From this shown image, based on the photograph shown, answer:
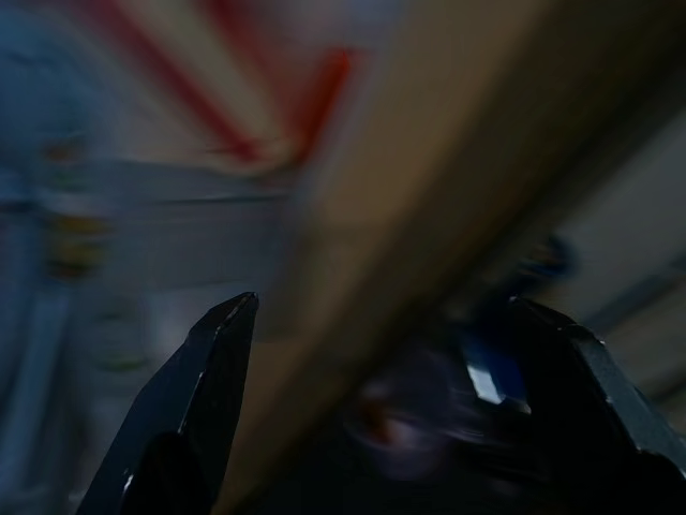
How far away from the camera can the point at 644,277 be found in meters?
0.87

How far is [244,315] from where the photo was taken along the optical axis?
0.10m

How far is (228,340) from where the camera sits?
0.283 ft

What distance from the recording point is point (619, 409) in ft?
0.23

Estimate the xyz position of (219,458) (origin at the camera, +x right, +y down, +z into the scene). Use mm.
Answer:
(-23, 36, 78)

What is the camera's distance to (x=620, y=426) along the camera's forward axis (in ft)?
0.22

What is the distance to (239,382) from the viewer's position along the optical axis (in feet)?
0.30

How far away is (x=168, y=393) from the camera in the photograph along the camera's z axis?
71 millimetres

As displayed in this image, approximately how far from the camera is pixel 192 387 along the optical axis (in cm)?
7.2

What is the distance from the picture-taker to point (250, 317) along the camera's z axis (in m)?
0.10

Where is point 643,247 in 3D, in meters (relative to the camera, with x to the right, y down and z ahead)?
(0.579, -0.021, 0.843)

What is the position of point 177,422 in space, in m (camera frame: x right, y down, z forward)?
(-0.026, 0.025, 0.066)
